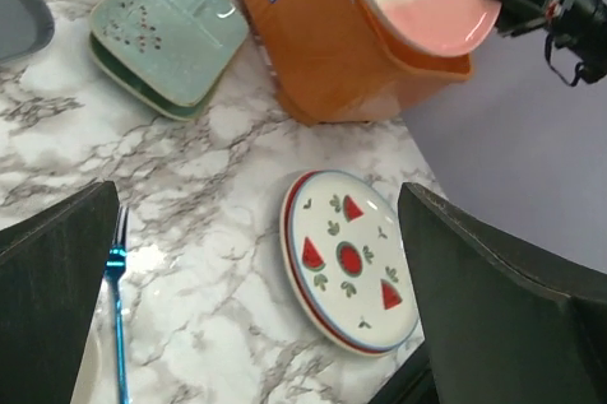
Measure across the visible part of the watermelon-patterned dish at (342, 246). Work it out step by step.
True size ~ 20.6 cm
Edges: (325, 171), (366, 354)
Apparent size = sqrt((366 - 325)**2 + (354 - 171)**2) = 188 px
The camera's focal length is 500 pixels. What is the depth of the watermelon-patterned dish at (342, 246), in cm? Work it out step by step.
Distance = focal length * true size / apparent size = 500 * 20.6 / 188 = 54.8 cm
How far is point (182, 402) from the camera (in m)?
0.388
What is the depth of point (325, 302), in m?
0.507
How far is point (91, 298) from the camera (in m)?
0.129
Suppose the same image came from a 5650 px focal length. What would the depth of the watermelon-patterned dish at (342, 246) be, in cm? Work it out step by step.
Distance = focal length * true size / apparent size = 5650 * 20.6 / 188 = 619.1 cm
